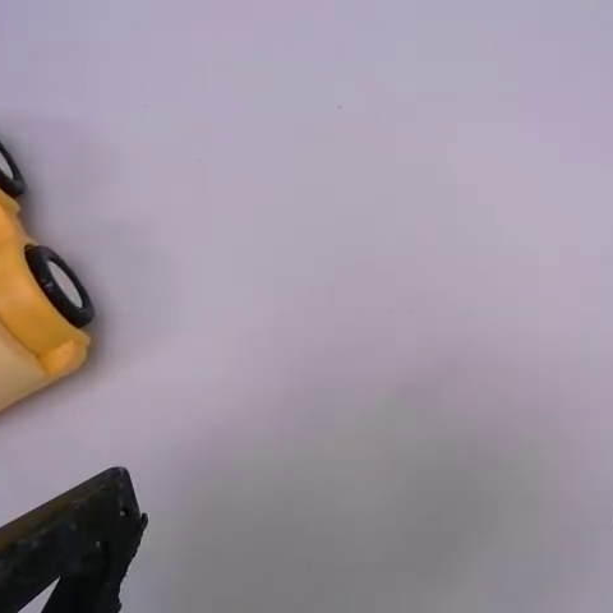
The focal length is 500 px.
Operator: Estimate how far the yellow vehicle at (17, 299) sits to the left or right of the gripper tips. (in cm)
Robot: Left 9.4cm
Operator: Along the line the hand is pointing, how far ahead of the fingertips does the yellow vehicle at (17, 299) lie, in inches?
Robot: 1.8in
